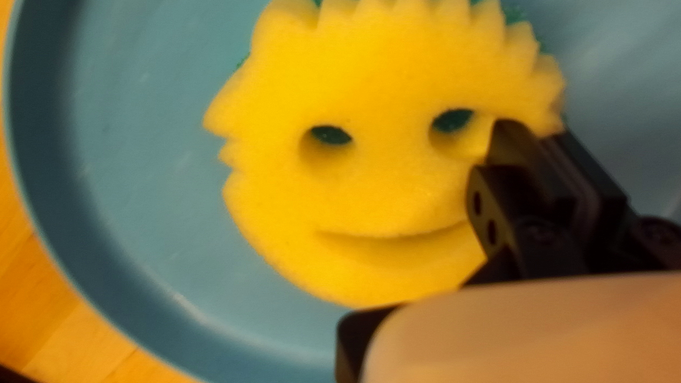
Input: Estimate the real-world distance between the yellow sponge at (379,84) and the point at (380,350). A rough figure will do. Write numbers in words.
Output: eight centimetres
Input: Can you tell me which is farther away, the yellow sponge at (379,84) or the point at (111,114)?
Output: the point at (111,114)
Input: How long would a straight line from the point at (115,115) to the point at (319,164) be? A rough figure will do. Write numbers in words.
Output: eight centimetres
Input: What depth would a depth sensor at the camera report for the point at (437,236)? A rough figure will do. Write numbers in words.
Output: eighteen centimetres
Input: How far apart, point to point, are the point at (437,236) and the point at (111,114)? A rough figure will do. Write numbers in words.
Output: twelve centimetres
